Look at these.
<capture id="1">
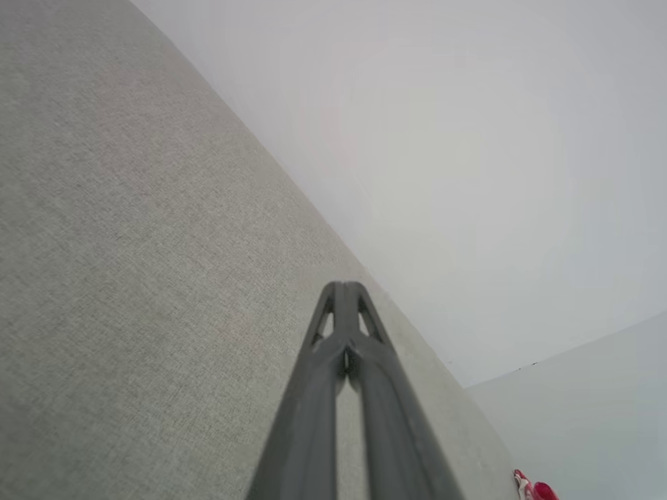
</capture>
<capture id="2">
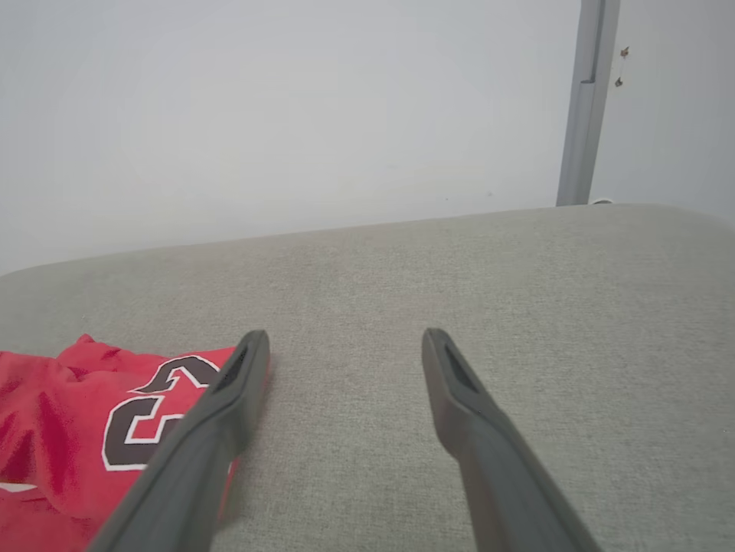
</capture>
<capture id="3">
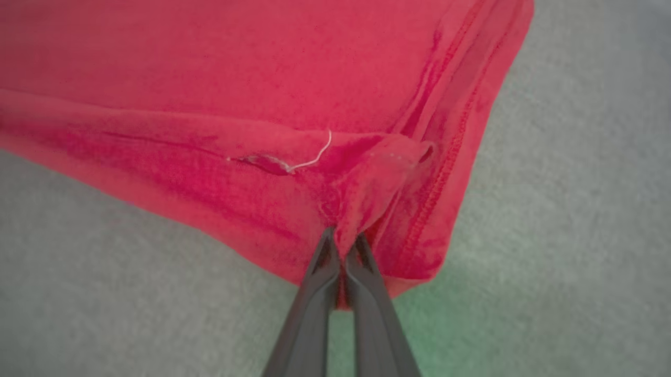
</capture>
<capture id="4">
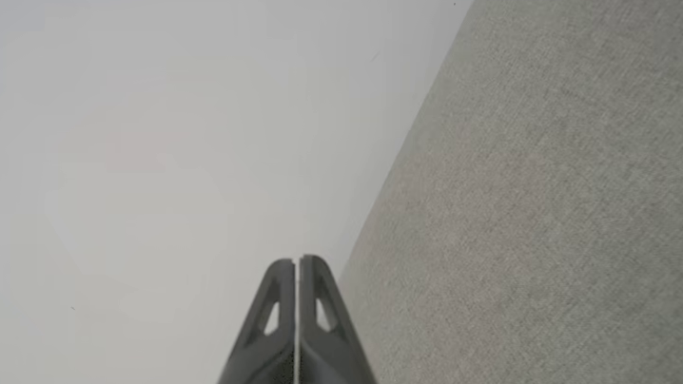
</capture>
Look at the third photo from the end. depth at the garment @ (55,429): 8 inches
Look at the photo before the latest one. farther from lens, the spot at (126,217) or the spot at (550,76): the spot at (550,76)
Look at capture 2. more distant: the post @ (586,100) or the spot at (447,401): the post @ (586,100)
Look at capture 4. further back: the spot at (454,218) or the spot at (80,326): the spot at (80,326)
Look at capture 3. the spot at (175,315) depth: 5 inches
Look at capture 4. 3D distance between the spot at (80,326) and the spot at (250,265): 11 inches
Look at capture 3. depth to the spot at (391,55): 6 inches
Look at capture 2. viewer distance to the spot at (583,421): 9 inches
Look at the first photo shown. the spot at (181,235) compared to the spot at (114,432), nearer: the spot at (114,432)
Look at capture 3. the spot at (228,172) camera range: 5 inches
